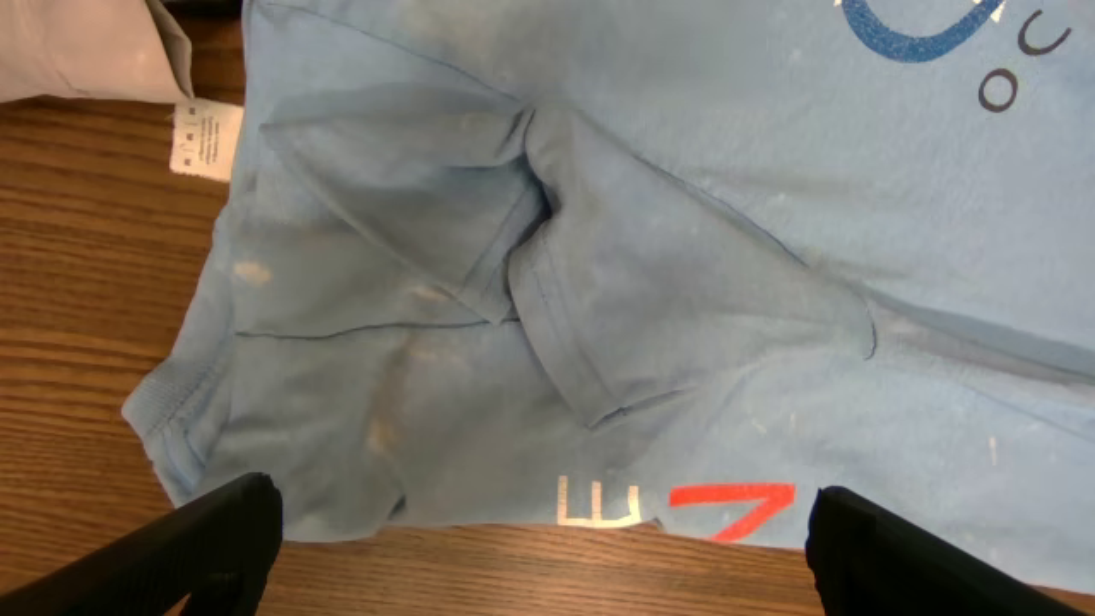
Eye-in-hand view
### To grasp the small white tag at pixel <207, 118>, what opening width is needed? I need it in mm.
22 mm

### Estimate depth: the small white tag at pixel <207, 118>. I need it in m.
0.193 m

